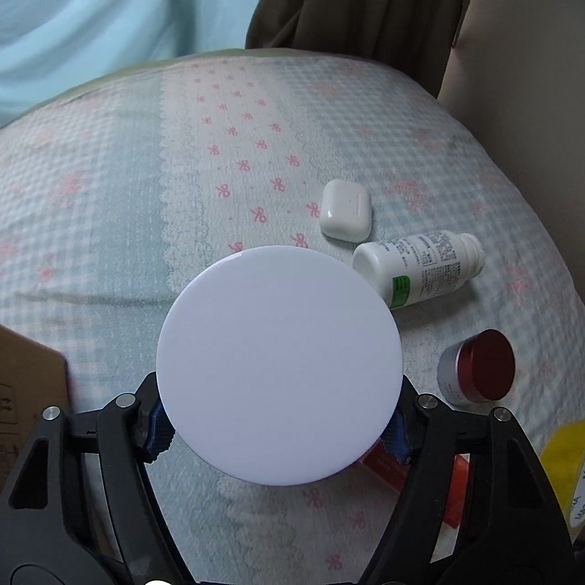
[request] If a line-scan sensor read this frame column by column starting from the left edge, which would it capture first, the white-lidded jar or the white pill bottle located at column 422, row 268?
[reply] the white-lidded jar
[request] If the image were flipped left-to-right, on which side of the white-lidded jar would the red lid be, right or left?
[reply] left
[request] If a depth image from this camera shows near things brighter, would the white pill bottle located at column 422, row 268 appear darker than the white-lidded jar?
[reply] yes
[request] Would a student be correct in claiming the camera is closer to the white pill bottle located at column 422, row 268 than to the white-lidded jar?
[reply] no
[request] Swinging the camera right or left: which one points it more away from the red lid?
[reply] left
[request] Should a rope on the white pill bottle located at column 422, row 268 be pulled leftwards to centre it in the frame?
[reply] yes
